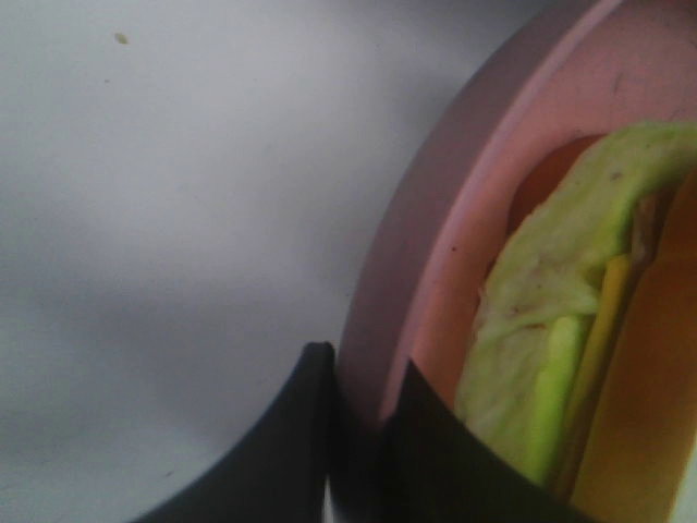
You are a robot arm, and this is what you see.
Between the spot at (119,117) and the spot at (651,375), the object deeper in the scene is the spot at (119,117).
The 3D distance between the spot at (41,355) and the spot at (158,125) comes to 10 centimetres.
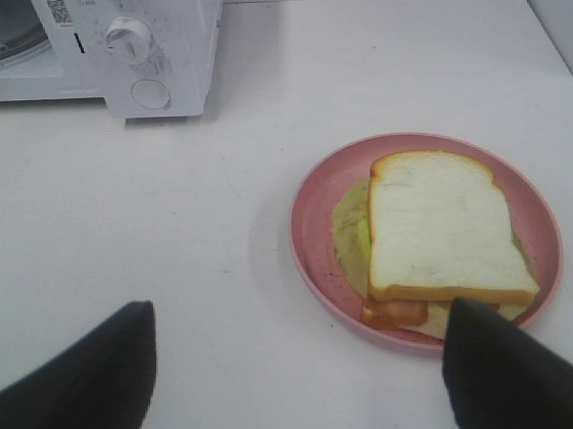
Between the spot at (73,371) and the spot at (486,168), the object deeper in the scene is the spot at (486,168).
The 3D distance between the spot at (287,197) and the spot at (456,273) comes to 18 centimetres.
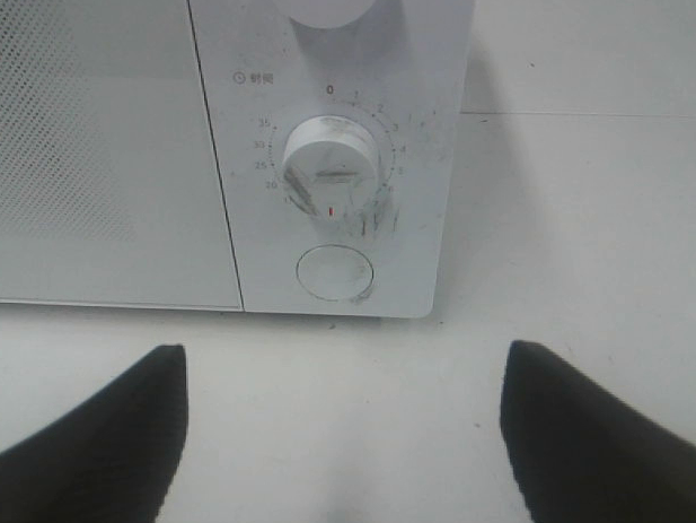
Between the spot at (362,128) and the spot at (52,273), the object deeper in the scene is the spot at (52,273).
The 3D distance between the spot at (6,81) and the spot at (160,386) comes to 16 centimetres.
